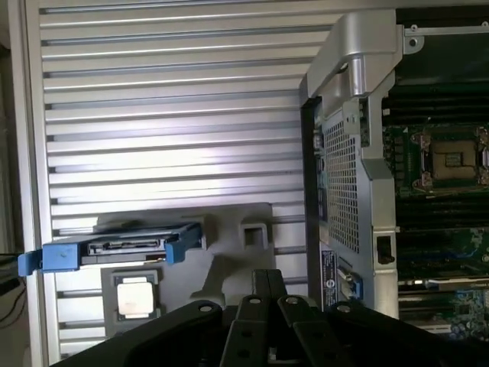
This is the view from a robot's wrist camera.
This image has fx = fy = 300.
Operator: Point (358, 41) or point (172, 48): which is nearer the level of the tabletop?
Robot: point (172, 48)
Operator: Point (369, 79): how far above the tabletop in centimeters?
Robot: 16.2 cm
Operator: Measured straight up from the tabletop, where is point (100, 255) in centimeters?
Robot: 15.2 cm
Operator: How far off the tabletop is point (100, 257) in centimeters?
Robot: 15.3 cm
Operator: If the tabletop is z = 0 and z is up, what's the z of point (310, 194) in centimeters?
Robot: 1.5 cm
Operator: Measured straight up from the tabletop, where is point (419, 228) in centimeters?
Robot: 1.9 cm
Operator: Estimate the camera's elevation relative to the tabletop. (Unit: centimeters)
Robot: 37.6 cm
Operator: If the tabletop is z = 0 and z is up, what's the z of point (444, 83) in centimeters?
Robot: 1.8 cm
